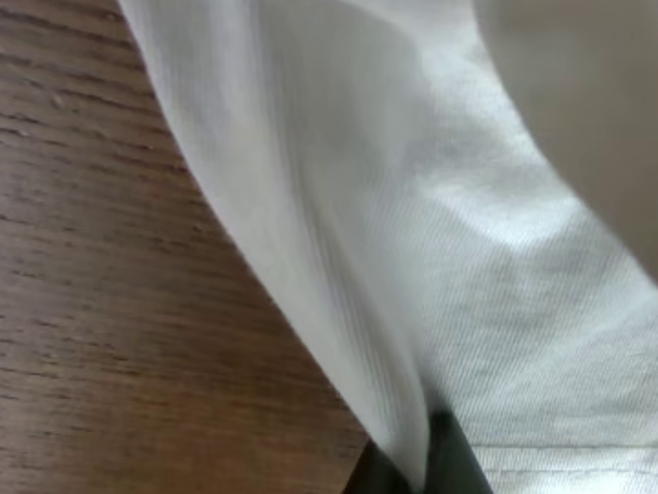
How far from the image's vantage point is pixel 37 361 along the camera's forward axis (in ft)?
0.32

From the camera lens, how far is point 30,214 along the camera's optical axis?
0.275ft

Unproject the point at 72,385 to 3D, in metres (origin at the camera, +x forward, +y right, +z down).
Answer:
(0.100, -0.039, 0.021)

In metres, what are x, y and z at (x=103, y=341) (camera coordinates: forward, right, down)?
(0.095, -0.033, 0.014)

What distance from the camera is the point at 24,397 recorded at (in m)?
0.10

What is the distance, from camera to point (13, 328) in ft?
0.31

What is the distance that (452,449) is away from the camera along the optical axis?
7.9cm

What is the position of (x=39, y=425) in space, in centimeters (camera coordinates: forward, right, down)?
(10.5, -4.6, 2.9)

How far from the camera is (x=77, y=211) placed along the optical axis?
0.272 feet

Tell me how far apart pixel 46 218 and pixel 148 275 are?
1.5 cm

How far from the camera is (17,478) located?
113 mm

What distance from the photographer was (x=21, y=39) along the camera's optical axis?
0.235 feet

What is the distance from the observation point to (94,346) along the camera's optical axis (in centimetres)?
9.5
